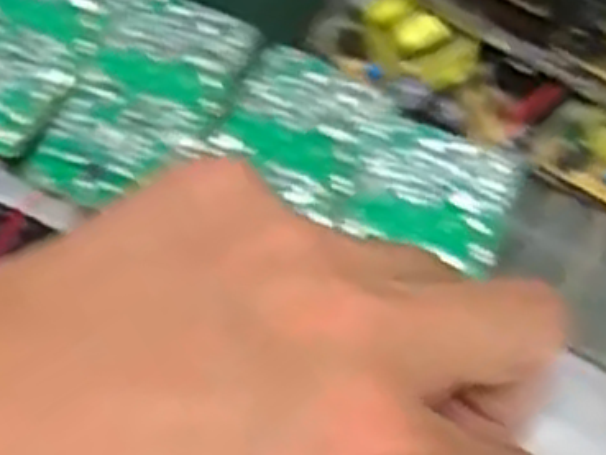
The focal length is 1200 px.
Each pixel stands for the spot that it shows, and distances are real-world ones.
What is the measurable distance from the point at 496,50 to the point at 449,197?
0.081 meters

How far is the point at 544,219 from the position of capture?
0.368 metres

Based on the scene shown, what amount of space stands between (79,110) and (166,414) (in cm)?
12.8

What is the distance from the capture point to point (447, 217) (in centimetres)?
29.2

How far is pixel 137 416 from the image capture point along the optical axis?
206 millimetres

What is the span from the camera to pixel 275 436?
20.4cm

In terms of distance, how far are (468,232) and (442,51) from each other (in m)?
0.086

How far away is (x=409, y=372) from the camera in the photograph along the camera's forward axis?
0.215 metres

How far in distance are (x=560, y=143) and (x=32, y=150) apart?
0.154m

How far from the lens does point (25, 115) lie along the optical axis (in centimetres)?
31.7

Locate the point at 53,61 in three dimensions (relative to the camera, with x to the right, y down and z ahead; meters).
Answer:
(-0.066, -0.044, 0.322)

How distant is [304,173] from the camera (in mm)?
303

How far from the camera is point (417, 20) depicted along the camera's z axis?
1.191 ft

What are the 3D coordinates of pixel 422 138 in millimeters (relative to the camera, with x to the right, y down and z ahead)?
(30, -22, 300)

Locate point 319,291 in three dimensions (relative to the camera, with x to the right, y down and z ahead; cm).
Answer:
(0.3, 1.1, 21.8)

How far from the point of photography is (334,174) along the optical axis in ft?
0.989
